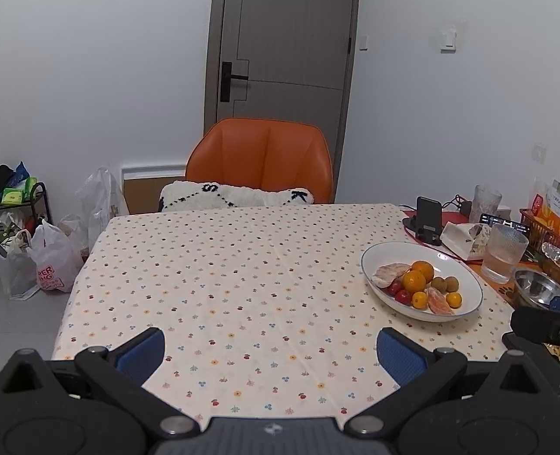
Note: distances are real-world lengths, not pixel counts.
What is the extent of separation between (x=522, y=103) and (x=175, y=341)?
1.203 m

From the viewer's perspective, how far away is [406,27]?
51.93 inches

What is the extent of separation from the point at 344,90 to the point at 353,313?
182.2 centimetres

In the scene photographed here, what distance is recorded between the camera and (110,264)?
48.3 cm

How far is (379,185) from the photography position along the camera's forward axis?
5.629ft

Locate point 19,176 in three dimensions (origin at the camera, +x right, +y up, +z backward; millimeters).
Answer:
(-1506, 339, -1416)

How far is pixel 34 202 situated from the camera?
1438 mm

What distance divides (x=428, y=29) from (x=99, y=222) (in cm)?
190.7

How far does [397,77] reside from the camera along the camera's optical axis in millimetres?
1466

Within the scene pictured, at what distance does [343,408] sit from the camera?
28.9 cm

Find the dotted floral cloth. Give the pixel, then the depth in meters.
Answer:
(232, 276), 0.489 meters

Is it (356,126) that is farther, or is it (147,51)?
(356,126)

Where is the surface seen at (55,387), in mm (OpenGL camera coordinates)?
(-57, -39, -60)

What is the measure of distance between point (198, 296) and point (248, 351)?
0.400ft

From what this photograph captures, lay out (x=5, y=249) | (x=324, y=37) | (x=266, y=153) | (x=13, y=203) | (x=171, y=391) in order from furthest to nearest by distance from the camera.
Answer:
(x=324, y=37)
(x=13, y=203)
(x=5, y=249)
(x=266, y=153)
(x=171, y=391)

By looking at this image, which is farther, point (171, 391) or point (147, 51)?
point (147, 51)

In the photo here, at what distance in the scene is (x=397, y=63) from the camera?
1450mm

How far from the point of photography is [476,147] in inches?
41.65
